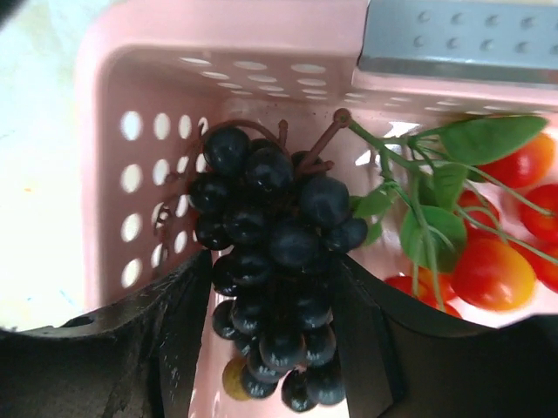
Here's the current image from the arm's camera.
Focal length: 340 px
Q1. So how far away from us is the spot at pixel <51, 320> in this picture?
A1. 20.2 centimetres

Q2. depth check: the spot at pixel <136, 189> beyond the spot at pixel <309, 364>?
A2. No

Q3. Compare the depth of the spot at pixel <200, 179> and the spot at pixel <98, 21>; which is closer to the camera?
A3. The spot at pixel <98, 21>

Q4. I'd like the distance from the camera to the spot at pixel <159, 275>.
A4. 12.3 centimetres

Q5. How far are the spot at pixel <309, 364> and the spot at pixel <200, 179> from each other?
A5. 8.7 centimetres

Q6. Report the point-to-point distance between the spot at pixel <51, 320> and the spot at pixel <136, 189>.
A6. 15.4 centimetres

